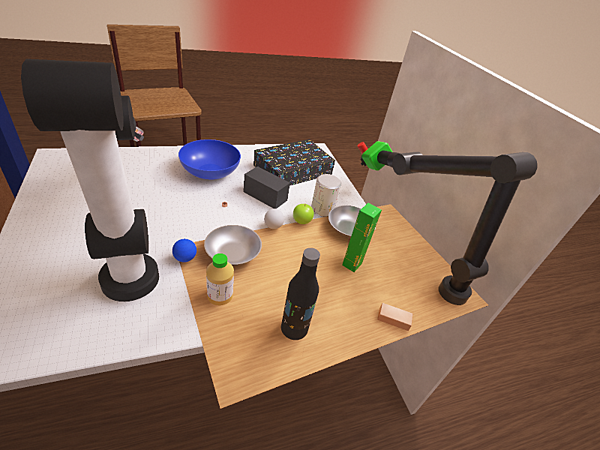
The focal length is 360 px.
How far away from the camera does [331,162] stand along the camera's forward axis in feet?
4.064

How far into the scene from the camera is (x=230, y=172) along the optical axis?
112.8 centimetres

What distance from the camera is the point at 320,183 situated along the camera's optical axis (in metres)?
1.028

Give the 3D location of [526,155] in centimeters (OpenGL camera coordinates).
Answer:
(44.3, 13.6, -70.3)

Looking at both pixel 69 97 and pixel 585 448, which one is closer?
pixel 69 97

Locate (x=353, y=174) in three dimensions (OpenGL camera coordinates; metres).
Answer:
(0.429, 0.405, -2.868)

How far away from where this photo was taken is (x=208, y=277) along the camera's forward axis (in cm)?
75.0

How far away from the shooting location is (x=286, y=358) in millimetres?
726

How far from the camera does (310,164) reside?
47.04 inches

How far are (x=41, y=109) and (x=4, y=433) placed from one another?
1362 millimetres

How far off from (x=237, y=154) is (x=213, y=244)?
0.397m

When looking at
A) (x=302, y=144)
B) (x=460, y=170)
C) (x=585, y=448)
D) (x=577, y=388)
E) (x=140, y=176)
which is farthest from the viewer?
(x=577, y=388)

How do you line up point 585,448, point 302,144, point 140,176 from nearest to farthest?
point 140,176
point 302,144
point 585,448

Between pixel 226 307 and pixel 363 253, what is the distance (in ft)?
1.181

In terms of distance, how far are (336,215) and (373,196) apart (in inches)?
23.41

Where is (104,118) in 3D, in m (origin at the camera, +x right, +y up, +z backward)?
(-0.265, 0.144, -0.487)

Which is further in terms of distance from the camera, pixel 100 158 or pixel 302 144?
pixel 302 144

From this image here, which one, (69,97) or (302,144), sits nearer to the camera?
(69,97)

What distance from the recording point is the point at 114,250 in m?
0.687

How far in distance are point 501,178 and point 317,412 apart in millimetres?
1164

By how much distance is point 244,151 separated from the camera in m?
1.316

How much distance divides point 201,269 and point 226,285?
0.447 feet

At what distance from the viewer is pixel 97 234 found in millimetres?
669
